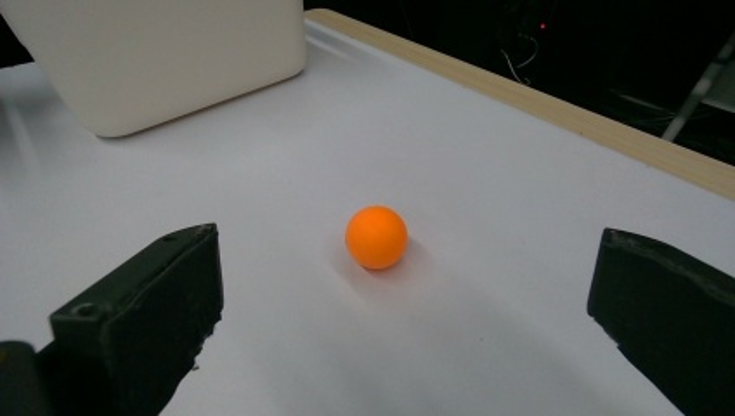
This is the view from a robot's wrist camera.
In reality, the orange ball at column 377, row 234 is 1.5 inches wide.
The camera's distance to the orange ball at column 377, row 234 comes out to 8.9 inches.
